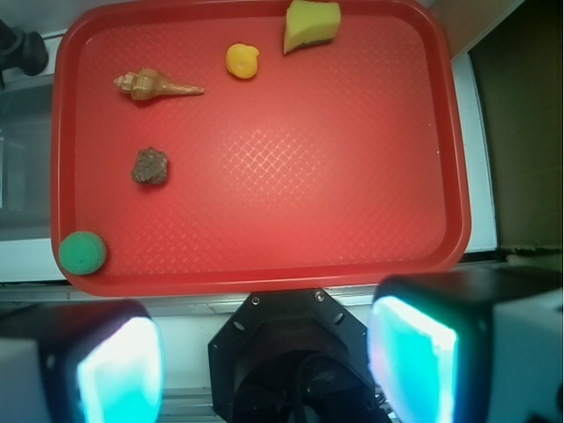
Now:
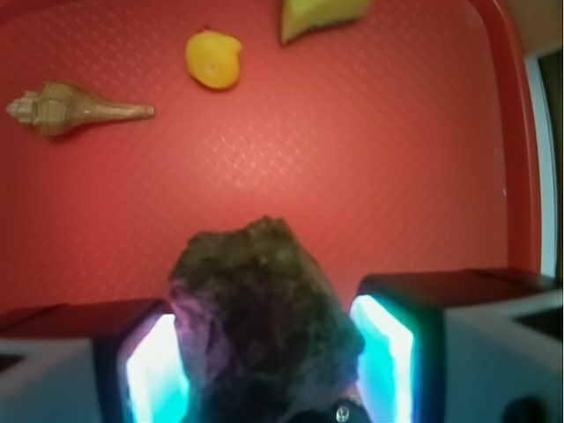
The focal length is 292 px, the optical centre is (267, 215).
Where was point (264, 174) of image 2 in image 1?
[270, 131]
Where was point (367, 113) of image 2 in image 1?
[337, 96]
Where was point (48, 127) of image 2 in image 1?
[141, 93]
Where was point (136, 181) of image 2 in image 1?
[188, 132]
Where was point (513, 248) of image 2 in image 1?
[448, 191]
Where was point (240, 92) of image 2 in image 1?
[257, 82]
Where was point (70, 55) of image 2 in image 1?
[152, 56]
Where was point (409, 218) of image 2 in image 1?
[367, 165]
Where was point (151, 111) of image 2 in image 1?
[202, 90]
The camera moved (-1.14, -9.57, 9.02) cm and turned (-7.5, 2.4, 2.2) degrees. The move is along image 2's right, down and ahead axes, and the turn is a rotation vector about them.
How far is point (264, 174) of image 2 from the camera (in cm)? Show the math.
In image 1: (270, 131)
Lens distortion: small
With the camera's turn undone = (270, 131) rotated by (7.5, -2.4, -2.2) degrees = (253, 88)
Shift in y = 88 − 174 = -86 px
Pixels from centre = 88 − 215 = -127 px
Depth = (focal length × move down − pixels from centre × move ahead) ÷ shift = (292 × (-9.57) − (-127) × 9.02) ÷ (-86) = (-2794.44 − (-1145.54)) ÷ (-86) = -1648.9 ÷ (-86) = 19.2 cm
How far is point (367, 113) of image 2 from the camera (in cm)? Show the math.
In image 1: (337, 96)
Lens distortion: small
With the camera's turn undone = (337, 96) rotated by (7.5, -2.4, -2.2) degrees = (323, 47)
Shift in y = 47 − 113 = -66 px
Pixels from centre = 47 − 215 = -168 px
Depth = (focal length × move down − pixels from centre × move ahead) ÷ shift = (292 × (-9.57) − (-168) × 9.02) ÷ (-66) = (-2794.44 − (-1515.36)) ÷ (-66) = -1279.08 ÷ (-66) = 19.4 cm
